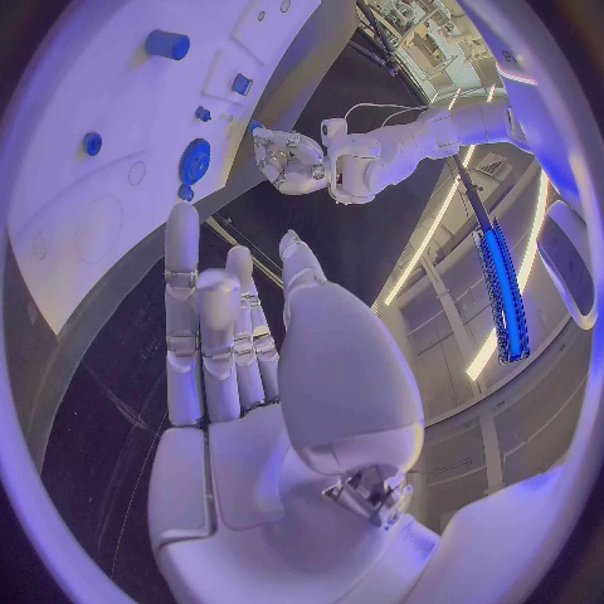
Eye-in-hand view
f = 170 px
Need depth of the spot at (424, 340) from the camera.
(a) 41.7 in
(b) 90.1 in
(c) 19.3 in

b

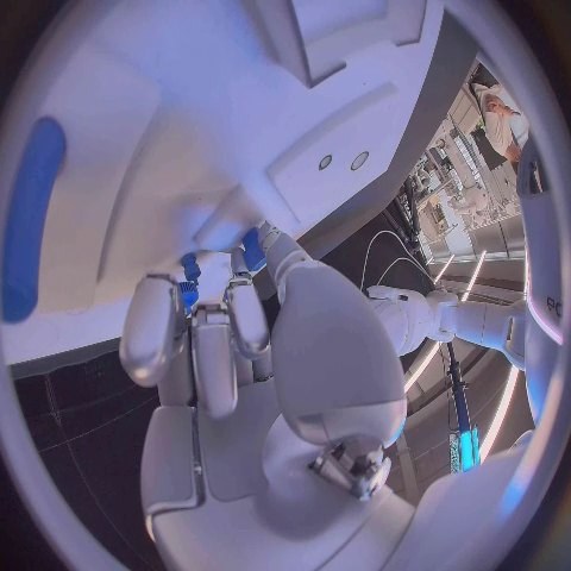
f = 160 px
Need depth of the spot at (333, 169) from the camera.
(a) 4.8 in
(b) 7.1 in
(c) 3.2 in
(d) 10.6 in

a

